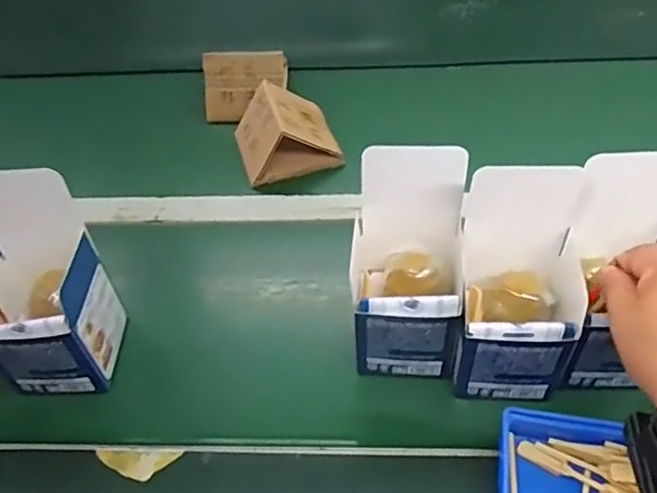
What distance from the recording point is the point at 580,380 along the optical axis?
502 millimetres

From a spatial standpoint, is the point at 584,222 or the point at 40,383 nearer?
the point at 584,222

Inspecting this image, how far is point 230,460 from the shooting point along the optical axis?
47.5 centimetres

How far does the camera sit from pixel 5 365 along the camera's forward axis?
0.493 m

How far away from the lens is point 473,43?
89.5 centimetres

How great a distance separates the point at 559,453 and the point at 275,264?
381 mm

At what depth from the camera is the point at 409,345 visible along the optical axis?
49.0 cm

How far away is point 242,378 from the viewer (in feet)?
2.301

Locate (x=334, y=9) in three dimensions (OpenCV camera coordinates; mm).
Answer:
(11, -415, 1059)

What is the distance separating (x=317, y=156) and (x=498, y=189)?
29.8 centimetres

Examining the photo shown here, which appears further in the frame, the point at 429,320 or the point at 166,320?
the point at 166,320

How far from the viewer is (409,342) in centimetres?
48.6

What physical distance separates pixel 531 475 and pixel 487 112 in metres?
0.484

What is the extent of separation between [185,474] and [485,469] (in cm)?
23.1

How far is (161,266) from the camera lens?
65.2 centimetres

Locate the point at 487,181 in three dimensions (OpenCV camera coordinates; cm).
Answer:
(11.6, -4.8, 44.2)

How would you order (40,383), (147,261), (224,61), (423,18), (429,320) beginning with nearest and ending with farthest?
(429,320)
(40,383)
(147,261)
(224,61)
(423,18)

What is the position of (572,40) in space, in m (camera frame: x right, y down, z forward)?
(0.363, -0.306, 0.897)

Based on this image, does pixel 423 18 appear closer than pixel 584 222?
No

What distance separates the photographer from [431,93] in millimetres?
788

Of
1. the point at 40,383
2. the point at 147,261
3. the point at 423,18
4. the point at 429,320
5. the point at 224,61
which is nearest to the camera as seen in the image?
the point at 429,320

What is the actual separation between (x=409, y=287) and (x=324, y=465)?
0.155 meters

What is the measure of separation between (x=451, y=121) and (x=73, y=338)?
0.540 meters
